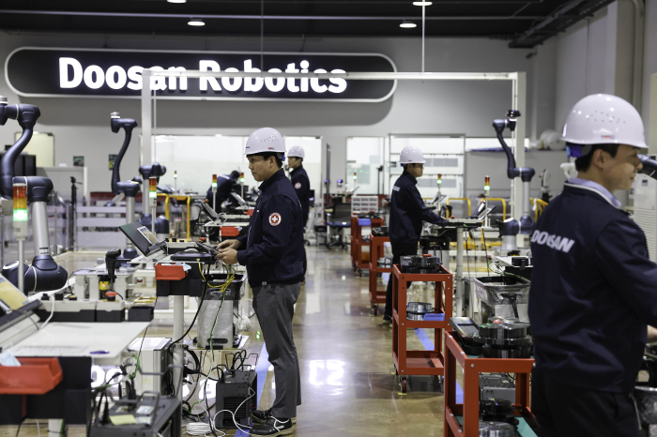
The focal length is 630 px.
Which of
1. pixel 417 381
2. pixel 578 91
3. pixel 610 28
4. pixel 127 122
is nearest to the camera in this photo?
pixel 417 381

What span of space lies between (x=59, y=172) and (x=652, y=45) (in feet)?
37.0

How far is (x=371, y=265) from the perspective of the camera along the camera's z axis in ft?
24.5

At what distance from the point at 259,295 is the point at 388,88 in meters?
11.8

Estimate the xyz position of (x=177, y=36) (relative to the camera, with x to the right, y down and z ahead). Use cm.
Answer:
(-358, -434, 1501)

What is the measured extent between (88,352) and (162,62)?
43.8 feet

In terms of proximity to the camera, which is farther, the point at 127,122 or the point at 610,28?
the point at 610,28

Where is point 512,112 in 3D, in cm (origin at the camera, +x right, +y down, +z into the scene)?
(226, -131, 773)

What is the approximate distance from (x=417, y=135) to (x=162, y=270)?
1225 cm

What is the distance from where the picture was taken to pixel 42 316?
249 cm

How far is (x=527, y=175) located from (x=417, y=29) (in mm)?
7517

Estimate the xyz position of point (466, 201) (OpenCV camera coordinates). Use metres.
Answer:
(2.99, -0.38, 13.65)

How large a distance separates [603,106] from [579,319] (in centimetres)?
68

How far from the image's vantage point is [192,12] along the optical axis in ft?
43.3

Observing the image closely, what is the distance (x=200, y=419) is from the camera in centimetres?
389

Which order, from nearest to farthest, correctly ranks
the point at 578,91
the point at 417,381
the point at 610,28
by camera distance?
1. the point at 417,381
2. the point at 610,28
3. the point at 578,91

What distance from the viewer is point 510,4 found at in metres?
12.5

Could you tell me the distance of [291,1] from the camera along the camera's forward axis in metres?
11.9

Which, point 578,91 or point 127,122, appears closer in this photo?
point 127,122

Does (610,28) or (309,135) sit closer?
(610,28)

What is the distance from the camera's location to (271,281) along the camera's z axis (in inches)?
143

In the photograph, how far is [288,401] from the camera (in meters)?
3.71

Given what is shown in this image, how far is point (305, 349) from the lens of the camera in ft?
18.7
